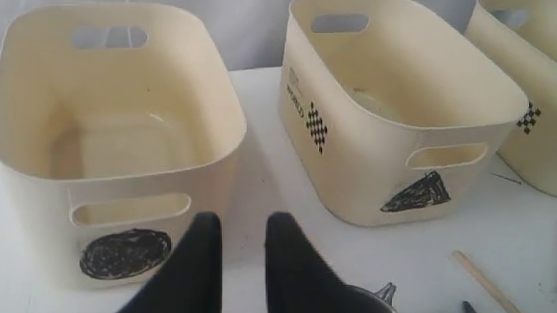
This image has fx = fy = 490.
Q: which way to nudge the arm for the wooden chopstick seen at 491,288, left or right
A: Right.
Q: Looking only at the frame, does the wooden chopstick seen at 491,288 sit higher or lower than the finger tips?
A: Lower.
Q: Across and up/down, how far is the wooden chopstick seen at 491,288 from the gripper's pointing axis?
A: Right by 0.226 m; down by 0.228 m.
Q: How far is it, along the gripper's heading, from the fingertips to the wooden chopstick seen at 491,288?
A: 0.260 m.
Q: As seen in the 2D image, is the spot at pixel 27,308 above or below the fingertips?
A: Below.
